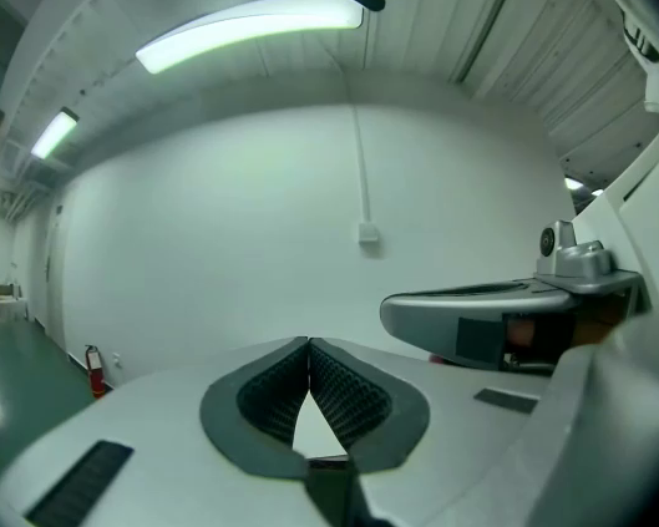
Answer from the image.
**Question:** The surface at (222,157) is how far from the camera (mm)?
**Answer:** Looks like 903 millimeters.

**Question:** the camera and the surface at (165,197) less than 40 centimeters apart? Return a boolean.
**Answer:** false

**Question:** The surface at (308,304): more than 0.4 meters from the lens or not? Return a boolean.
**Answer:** true

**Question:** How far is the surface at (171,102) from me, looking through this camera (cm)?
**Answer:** 92.3 centimeters from the camera.

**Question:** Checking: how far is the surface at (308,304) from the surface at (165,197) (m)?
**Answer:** I get 1.110 meters.

